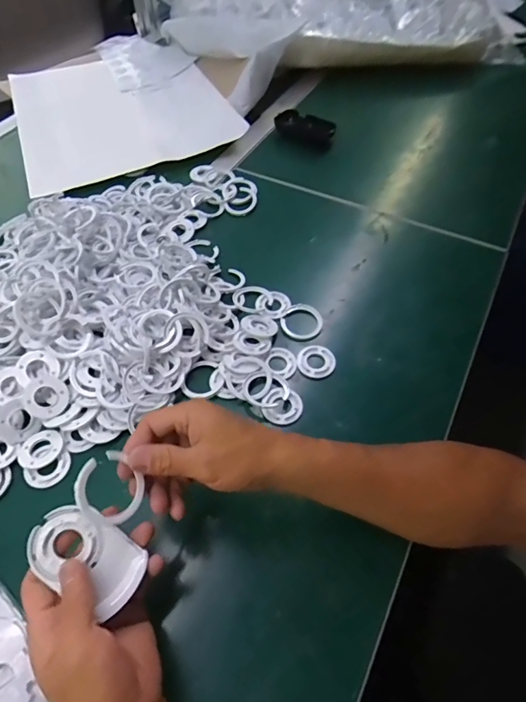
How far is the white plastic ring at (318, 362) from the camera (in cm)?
51.0
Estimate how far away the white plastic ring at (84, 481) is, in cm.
32.7
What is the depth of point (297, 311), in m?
0.538
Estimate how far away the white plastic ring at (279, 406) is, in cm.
47.7
